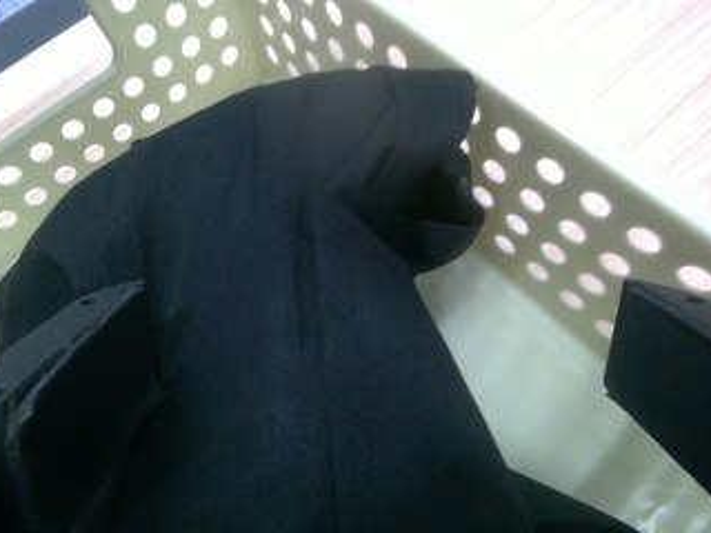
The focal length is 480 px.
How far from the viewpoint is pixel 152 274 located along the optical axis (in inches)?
3.89

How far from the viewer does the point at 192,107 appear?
0.223 metres

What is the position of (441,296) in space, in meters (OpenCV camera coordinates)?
(0.034, 0.012, 0.195)

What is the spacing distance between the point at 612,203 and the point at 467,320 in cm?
7.6

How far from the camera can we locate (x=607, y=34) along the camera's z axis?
9.62 inches

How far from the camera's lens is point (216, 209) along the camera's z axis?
0.344ft

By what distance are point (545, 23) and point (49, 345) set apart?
26.7 centimetres

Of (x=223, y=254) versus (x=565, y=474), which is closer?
(x=223, y=254)

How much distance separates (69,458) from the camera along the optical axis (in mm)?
63

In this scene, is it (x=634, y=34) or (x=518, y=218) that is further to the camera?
(x=634, y=34)

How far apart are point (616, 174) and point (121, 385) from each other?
0.121 metres

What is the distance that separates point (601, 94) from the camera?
0.758 feet

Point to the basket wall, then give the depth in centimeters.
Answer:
[552, 223], 15.2 centimeters

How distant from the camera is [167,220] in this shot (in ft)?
0.345

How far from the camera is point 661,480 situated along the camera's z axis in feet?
0.553

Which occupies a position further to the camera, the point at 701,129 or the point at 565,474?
the point at 701,129

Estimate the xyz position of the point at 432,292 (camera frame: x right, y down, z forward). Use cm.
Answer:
(3.1, 1.0, 19.6)

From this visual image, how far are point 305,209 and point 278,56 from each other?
0.466 feet

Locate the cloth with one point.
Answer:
(285, 278)
